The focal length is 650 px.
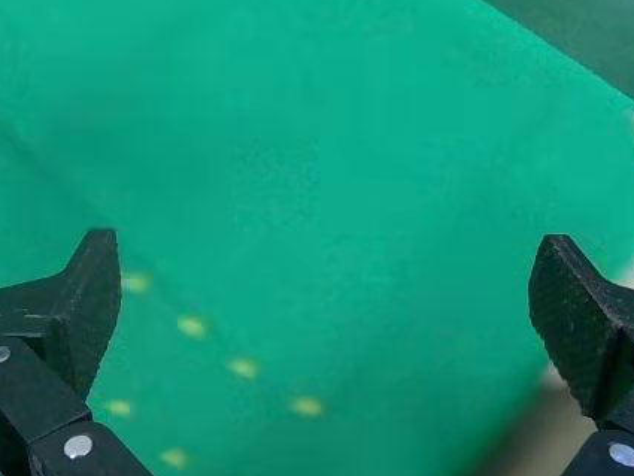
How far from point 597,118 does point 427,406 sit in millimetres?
232

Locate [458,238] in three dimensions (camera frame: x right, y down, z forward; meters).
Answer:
(0.097, 0.000, 0.454)

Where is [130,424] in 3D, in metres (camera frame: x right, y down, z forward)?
(-0.132, 0.131, 0.456)

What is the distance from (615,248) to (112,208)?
0.36m

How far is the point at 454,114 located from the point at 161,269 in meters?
0.24

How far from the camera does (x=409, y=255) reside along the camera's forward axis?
456 mm

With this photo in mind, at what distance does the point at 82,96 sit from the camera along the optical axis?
0.52 metres

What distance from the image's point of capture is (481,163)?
0.46 meters

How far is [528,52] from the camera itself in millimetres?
478

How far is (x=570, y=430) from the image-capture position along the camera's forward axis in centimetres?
41.5

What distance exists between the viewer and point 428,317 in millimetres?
445

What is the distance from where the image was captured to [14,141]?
1.715 feet

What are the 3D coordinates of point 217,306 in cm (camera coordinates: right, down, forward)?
(-7.2, 4.9, 46.6)

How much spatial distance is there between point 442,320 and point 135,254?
0.750 ft

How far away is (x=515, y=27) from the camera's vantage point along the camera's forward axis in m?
0.48

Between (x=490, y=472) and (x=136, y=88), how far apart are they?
0.38 m

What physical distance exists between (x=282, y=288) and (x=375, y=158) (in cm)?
11.6

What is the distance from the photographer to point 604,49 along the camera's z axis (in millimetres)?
471
